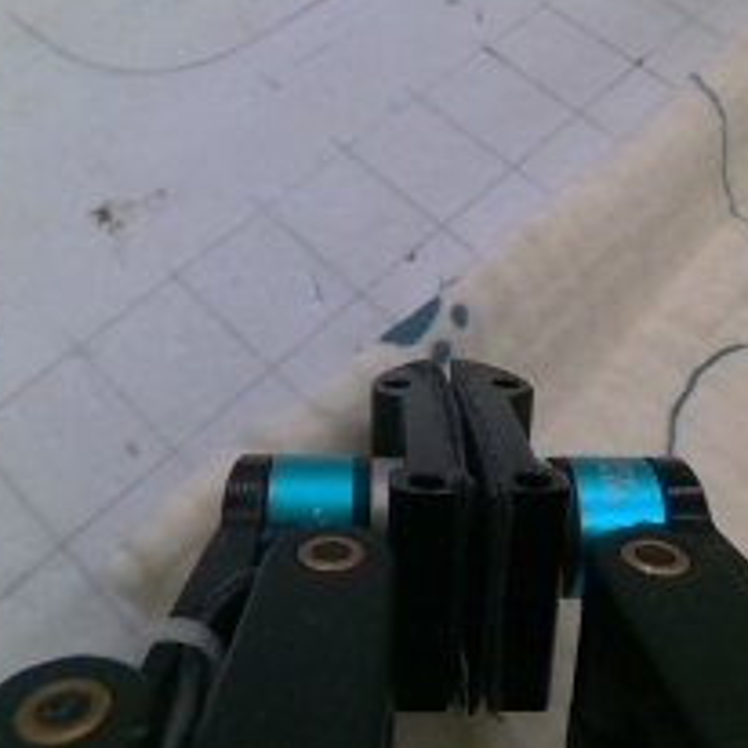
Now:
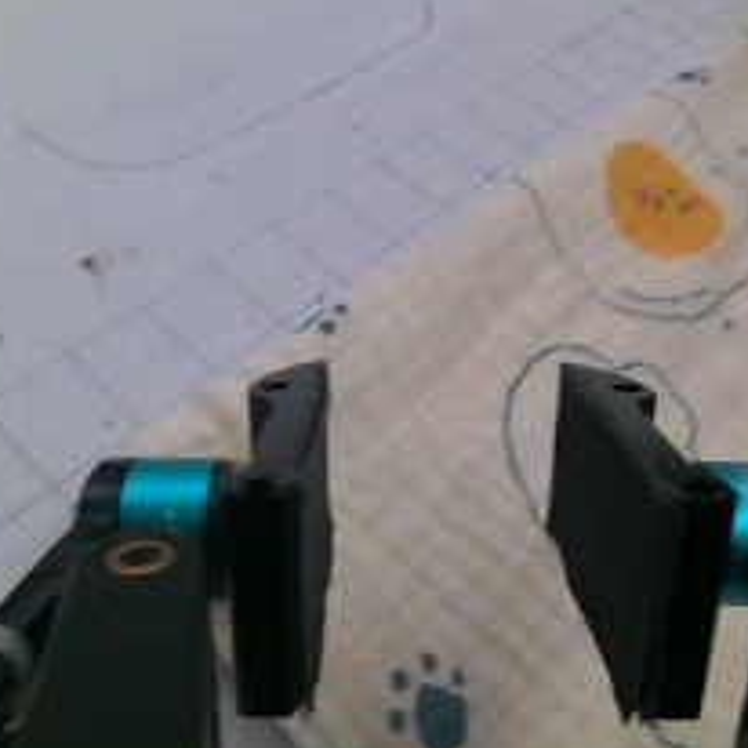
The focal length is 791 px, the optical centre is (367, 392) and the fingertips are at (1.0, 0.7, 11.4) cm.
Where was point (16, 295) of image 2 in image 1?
[11, 265]
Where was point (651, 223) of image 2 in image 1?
out of view
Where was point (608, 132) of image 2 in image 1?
out of view
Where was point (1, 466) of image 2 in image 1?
out of view
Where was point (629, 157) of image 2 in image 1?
out of view
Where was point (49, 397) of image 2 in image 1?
[55, 412]
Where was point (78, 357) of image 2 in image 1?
[91, 353]
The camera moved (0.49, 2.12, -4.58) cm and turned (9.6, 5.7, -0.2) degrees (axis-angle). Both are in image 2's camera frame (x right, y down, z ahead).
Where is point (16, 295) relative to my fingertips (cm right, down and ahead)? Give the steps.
Match in image 1: (11, 265)
Lens distortion: small
With the camera's turn undone = (11, 265) rotated by (-9.6, -5.7, 0.2) degrees = (-83, 394)
Shift in x = -83 - 16 = -99 px
Pixels from centre = -83 - 367 = -450 px
Depth = (focal length · move right - pixels from centre · move ahead) / shift = (791 · 0.49 - (-450) · (-4.58)) / (-99) = (387.59 - 2061) / (-99) = -1673.41 / (-99) = 16.9 cm
Right of the camera = (x - centre x) · depth / focal length = (16 - 367) · 16.9 / 791 = -7.5 cm
Down from the camera = (y - centre y) · depth / focal length = (295 - 392) · 16.9 / 791 = -2.1 cm
Offset = (right, down, depth) - fingertips = (-7.5, -2.1, 16.9) - (1.0, 0.7, 11.4) = (-8.5, -2.8, 5.5) cm
Would closing now pinch that exact spot? no
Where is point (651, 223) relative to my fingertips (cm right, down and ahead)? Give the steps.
Match in image 1: out of view, so can't triangulate
Depth by eye ≈ 20.9 cm
Right of the camera = (x - centre x) · depth / focal length = (651 - 367) · 20.9 / 791 = 7.5 cm
Down from the camera = (y - centre y) · depth / focal length = (223 - 392) · 20.9 / 791 = -4.5 cm
Offset = (right, down, depth) - fingertips = (7.5, -4.5, 20.9) - (1.0, 0.7, 11.4) = (6.5, -5.2, 9.5) cm
Would closing now pinch that exact spot? no
